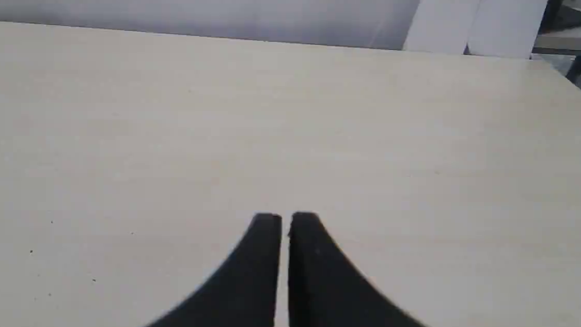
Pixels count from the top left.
[request] how far behind the surface at (437, 292), depth-wise, is the surface at (342, 20) (cm)?
[reply] 37.8 centimetres.
[request] How far off is the surface at (575, 268) from the surface at (113, 246) (cm)?
[reply] 36.2 centimetres.
[request] Camera distance of the surface at (113, 246) (cm)?
[reply] 33.7 centimetres.
[request] In the actual world, the surface at (453, 311) is how far from the surface at (454, 317) (cm)?
[reply] 0.5 centimetres.
[request] How far back from the lens is the surface at (453, 311) (cm)?
[reply] 33.3 centimetres.
[request] Please estimate how far the surface at (437, 292) lies from the surface at (263, 39). Report lengths in cm.
[reply] 50.1 centimetres.
[request] Would you say the surface at (454, 317) lies more than 79 centimetres from where the camera is? True or false?
[reply] False.
